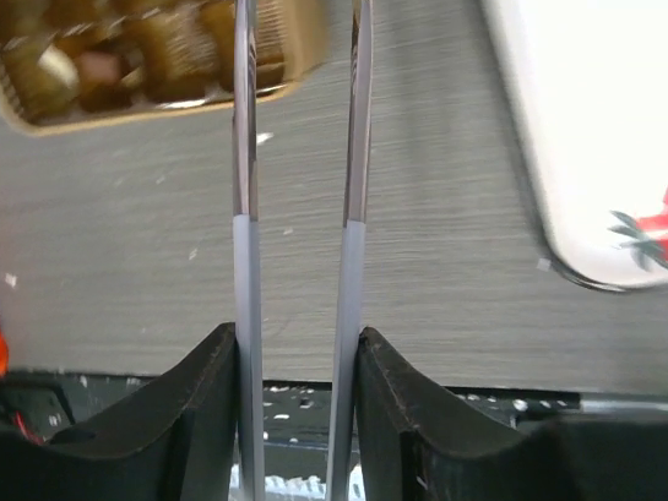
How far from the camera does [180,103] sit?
0.876ft

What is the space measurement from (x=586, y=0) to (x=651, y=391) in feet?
0.781

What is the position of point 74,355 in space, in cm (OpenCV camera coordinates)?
(-23.8, 9.7, 46.9)

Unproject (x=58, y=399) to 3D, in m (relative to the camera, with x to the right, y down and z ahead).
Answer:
(-0.268, 0.145, 0.495)

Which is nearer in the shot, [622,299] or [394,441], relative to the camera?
[394,441]

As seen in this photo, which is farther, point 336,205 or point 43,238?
point 43,238

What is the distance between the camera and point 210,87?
267mm

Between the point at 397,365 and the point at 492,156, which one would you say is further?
the point at 492,156

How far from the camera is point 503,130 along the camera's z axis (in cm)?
29.0

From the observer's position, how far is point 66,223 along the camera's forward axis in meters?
0.398

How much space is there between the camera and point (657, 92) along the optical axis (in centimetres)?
26.2

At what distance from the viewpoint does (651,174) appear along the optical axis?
279 millimetres

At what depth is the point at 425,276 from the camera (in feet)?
1.123

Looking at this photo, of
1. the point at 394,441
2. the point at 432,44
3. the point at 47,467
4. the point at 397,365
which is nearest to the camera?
the point at 47,467

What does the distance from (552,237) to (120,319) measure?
332 millimetres

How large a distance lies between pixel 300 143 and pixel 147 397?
25.0cm

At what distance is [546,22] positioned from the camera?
259 mm

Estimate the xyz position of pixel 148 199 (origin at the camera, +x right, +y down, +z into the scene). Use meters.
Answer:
(-0.130, -0.036, 0.368)

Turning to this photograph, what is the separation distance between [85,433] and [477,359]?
0.324 m

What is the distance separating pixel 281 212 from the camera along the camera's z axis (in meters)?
0.347

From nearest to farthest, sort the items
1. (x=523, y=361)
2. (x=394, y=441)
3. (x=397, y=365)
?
(x=394, y=441)
(x=397, y=365)
(x=523, y=361)

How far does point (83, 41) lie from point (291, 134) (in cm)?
12.2

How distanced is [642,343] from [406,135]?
19.1 cm
